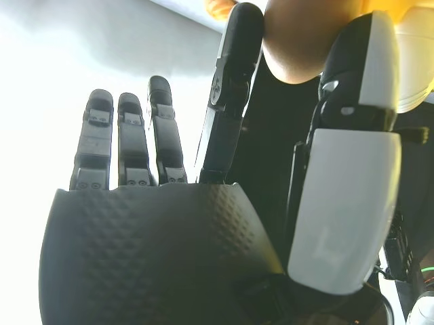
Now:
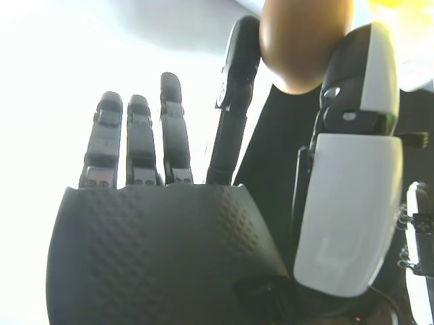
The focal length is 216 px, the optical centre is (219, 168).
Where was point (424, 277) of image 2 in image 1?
[393, 281]
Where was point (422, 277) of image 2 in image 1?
[392, 281]
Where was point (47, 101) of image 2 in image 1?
[21, 134]
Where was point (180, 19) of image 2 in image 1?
[149, 45]
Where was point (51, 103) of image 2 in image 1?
[25, 135]
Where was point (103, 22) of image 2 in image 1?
[72, 54]
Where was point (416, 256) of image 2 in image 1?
[385, 262]
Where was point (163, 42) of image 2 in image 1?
[134, 67]
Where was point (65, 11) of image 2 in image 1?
[33, 48]
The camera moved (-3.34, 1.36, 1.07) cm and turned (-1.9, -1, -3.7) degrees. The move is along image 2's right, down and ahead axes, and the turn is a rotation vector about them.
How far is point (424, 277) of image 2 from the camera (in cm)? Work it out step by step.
Same point in image 1: (393, 281)
Lens distortion: too large to triangulate
Estimated depth ≈ 23.8 cm
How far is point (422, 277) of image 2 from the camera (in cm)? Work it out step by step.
Same point in image 1: (392, 281)
Lens distortion: too large to triangulate
Estimated depth ≈ 23.9 cm
